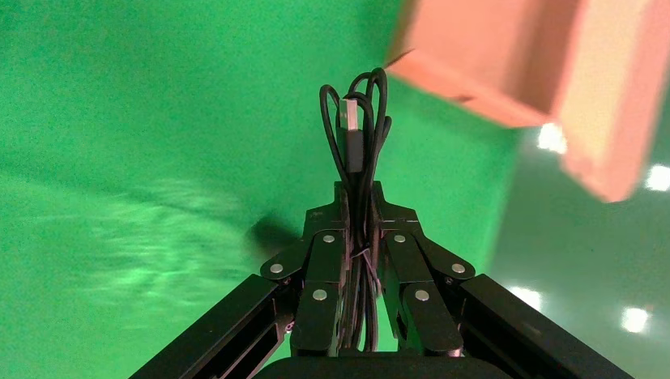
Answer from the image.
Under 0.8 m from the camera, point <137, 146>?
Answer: yep
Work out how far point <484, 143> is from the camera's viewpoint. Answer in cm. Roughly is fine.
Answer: 41 cm
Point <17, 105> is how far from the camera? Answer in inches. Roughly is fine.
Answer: 11 in
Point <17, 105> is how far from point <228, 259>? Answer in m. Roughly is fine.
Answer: 0.21 m
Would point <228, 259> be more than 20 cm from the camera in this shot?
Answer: yep
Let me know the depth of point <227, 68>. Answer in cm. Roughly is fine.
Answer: 32 cm
